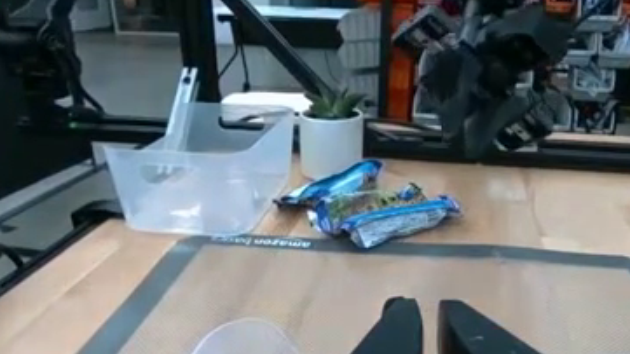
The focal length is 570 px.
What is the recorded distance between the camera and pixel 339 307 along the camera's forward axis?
427 mm

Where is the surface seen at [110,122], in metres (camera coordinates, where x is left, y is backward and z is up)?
(0.294, -0.868, 0.077)

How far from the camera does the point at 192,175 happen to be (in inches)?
20.86

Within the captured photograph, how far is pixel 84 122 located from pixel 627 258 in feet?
2.436

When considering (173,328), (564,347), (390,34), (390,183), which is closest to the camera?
(564,347)

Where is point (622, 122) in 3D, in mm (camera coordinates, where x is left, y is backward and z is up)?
(-1451, -2547, 259)

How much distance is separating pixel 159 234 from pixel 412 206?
0.799 ft

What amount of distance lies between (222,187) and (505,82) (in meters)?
0.285

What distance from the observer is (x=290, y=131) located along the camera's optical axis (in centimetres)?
65.3

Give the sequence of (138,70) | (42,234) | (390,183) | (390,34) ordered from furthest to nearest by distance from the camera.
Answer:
(138,70) > (390,34) > (42,234) > (390,183)

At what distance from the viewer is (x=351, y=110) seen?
2.267 ft

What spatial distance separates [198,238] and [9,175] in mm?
2639

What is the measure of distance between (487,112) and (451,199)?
95 mm

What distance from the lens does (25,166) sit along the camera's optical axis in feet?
9.593

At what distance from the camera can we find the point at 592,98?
216.7 cm

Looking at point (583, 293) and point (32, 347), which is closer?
point (32, 347)

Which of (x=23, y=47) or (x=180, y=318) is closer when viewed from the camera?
(x=180, y=318)

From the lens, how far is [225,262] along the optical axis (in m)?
0.496

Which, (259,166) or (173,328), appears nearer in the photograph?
(173,328)

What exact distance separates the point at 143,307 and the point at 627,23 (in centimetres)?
220.6

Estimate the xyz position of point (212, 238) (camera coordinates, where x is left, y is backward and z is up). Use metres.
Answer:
(0.095, -0.540, -0.058)

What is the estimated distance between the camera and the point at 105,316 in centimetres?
42.4

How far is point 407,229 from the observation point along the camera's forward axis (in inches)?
20.92
